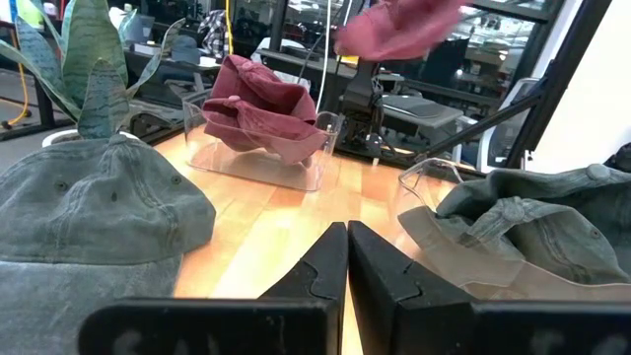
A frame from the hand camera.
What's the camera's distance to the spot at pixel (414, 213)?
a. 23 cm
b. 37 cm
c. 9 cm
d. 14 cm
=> b.
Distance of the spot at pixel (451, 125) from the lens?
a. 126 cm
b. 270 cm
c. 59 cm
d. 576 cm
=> a.
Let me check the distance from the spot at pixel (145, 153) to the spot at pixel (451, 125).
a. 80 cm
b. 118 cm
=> b.
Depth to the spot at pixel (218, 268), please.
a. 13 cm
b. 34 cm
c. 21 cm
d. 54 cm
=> b.
